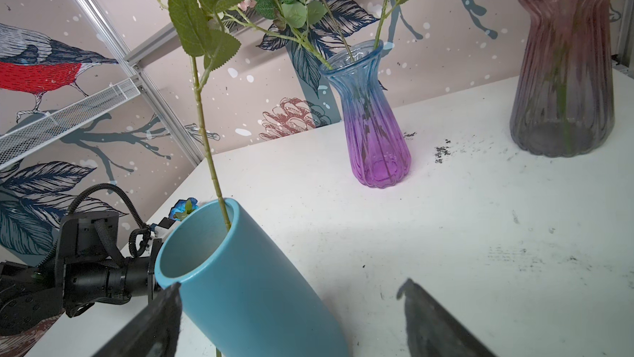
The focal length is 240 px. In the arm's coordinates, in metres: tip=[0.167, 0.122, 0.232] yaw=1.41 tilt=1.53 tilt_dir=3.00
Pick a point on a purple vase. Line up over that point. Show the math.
Purple vase: at (377, 147)
Spot straight below the gripper: below the image
Error right in the image ≈ 0.090 m
Error up in the image ≈ 0.298 m
Image right, in the arm's axes = (cos(yaw), sin(yaw)) = (cos(1.41), sin(1.41)) = (0.160, 0.987)
Image up, in the arm's axes = (-sin(yaw), cos(yaw)) = (-0.987, 0.160)
Move = error right * image right + error up * image up = 0.090 * (0.160, 0.987) + 0.298 * (-0.987, 0.160) = (-0.280, 0.137) m
Target = tip + move = (0.167, 0.122) + (-0.280, 0.137) = (-0.113, 0.259) m
Length of the move = sqrt((-0.280)^2 + 0.137^2) = 0.312 m
Lined up already (within 0.02 m)? 0.312 >= 0.02, so no
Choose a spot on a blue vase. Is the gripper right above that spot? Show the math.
Blue vase: at (250, 302)
Spot straight below the gripper: below the image
Error right in the image ≈ -0.058 m
Error up in the image ≈ 0.043 m
Image right, in the arm's axes = (cos(yaw), sin(yaw)) = (cos(1.41), sin(1.41)) = (0.160, 0.987)
Image up, in the arm's axes = (-sin(yaw), cos(yaw)) = (-0.987, 0.160)
Move = error right * image right + error up * image up = -0.058 * (0.160, 0.987) + 0.043 * (-0.987, 0.160) = (-0.052, -0.050) m
Target = tip + move = (0.167, 0.122) + (-0.052, -0.050) = (0.115, 0.072) m
Length of the move = sqrt((-0.052)^2 + (-0.050)^2) = 0.072 m
Lined up (within 0.02 m)? 0.072 >= 0.02, so no
